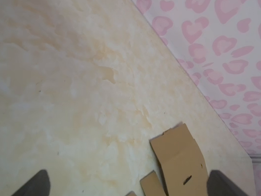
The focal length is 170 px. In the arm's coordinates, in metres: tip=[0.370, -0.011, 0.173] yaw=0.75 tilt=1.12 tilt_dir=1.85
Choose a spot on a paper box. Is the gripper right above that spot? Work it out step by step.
Paper box: at (177, 168)
Spot straight below the gripper: (34, 178)
Error right in the image ≈ 0.275 m
Error up in the image ≈ 0.013 m
Image right, in the arm's axes = (cos(yaw), sin(yaw)) = (cos(0.75), sin(0.75)) = (0.732, 0.682)
Image up, in the arm's axes = (-sin(yaw), cos(yaw)) = (-0.682, 0.732)
Move = error right · image right + error up · image up = 0.275 · (0.732, 0.682) + 0.013 · (-0.682, 0.732) = (0.192, 0.197) m
Target = tip + move = (0.370, -0.011) + (0.192, 0.197) = (0.562, 0.186) m
Distance to move = √(0.192² + 0.197²) = 0.275 m
Lined up (within 0.02 m)? 0.275 ≥ 0.02, so no
